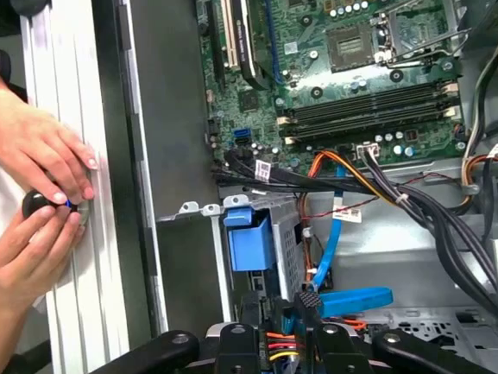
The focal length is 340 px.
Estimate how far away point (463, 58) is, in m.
0.308
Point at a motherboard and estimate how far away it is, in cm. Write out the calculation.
Location: (325, 55)
Opposite edges: (203, 73), (453, 54)
Apparent span = √((453 - 203)² + (73 - 54)²) = 251 px
True span ≈ 24.6 cm
Distance = focal length · true span / apparent span = 340 · 24.6 / 251 = 33.3 cm
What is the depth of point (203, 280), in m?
0.319
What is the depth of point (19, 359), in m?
0.586
